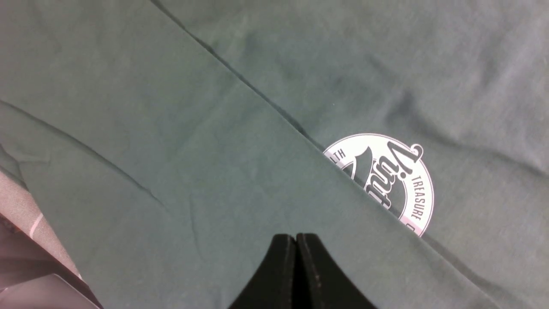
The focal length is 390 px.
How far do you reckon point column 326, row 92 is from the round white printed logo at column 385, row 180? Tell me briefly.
0.070 meters

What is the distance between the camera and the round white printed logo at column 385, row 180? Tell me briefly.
Approximately 0.255 meters.

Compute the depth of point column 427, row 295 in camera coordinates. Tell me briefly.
0.248 meters.

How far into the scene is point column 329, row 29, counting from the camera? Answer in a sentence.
The depth is 0.264 meters.

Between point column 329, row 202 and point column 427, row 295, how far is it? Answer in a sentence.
They're about 0.085 meters apart.

